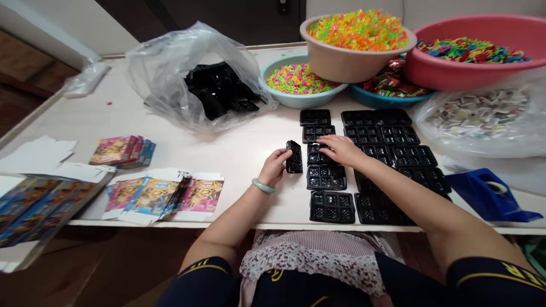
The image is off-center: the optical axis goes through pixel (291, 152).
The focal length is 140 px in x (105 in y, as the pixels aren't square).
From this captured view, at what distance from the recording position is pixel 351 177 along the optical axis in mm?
413

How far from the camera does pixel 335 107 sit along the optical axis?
1.838 feet

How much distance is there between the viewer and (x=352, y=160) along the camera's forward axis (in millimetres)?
308

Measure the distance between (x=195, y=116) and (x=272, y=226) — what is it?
1.660 feet

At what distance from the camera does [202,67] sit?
1.532 ft

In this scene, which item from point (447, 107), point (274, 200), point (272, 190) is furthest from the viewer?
point (447, 107)

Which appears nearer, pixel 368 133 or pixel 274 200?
pixel 274 200

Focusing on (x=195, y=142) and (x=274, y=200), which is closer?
(x=274, y=200)

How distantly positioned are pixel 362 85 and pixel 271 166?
488 mm

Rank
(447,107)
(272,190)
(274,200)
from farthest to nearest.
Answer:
(447,107) → (274,200) → (272,190)

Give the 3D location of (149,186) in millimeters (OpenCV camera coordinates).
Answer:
(-424, 136, 406)

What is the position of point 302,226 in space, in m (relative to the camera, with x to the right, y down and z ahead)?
(0.028, 0.255, 0.351)

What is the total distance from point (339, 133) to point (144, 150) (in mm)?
710

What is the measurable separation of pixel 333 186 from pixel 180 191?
1.521 ft

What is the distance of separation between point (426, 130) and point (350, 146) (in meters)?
0.314

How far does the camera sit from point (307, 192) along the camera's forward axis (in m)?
0.396

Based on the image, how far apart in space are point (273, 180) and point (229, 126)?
358 millimetres

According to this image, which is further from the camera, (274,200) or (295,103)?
(295,103)

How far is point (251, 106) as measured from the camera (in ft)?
1.717

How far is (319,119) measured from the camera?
0.529 meters

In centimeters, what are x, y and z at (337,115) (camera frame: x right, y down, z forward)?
(18.1, -19.4, 53.8)

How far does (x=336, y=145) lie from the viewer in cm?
33.3

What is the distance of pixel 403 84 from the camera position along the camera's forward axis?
1.557ft
